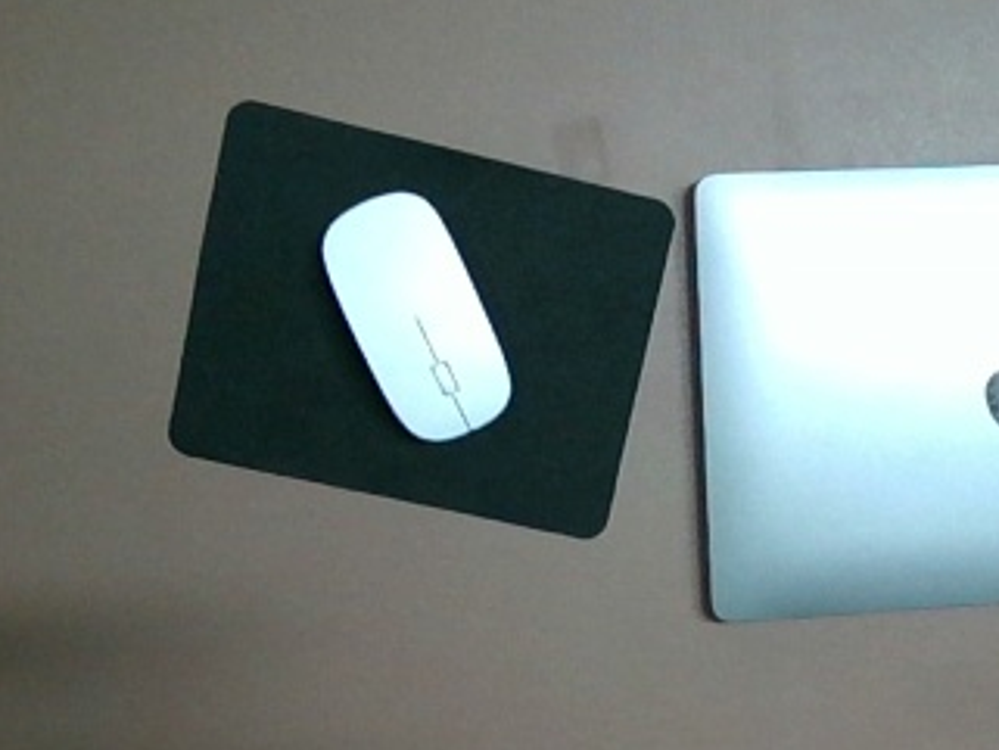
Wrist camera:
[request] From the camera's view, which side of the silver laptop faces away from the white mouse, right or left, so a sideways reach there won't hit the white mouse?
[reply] right
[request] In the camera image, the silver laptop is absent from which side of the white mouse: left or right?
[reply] left
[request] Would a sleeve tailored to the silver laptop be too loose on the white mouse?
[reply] yes
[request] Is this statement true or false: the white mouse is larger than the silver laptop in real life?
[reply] false
